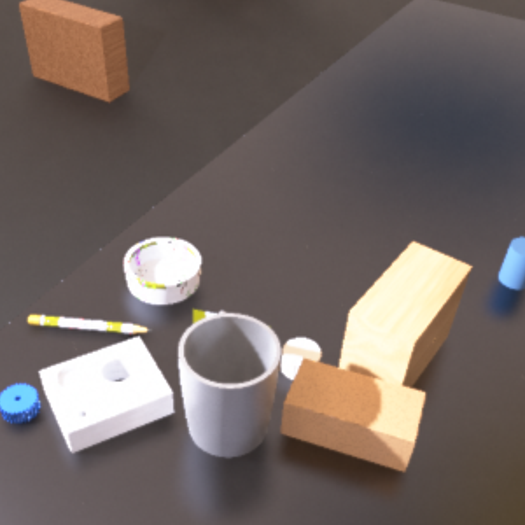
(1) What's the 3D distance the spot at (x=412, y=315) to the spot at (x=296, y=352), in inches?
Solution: 5.0
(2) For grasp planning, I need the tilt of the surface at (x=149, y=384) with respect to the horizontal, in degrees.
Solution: 0
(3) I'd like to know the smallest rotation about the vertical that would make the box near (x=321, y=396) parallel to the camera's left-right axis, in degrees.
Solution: 19
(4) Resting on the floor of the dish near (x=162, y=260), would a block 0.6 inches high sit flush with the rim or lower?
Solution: Yes
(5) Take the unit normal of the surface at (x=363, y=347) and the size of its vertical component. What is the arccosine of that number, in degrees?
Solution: 90
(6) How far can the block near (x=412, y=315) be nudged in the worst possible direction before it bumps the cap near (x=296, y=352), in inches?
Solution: 0.9
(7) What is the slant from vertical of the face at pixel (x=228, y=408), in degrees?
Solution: 2
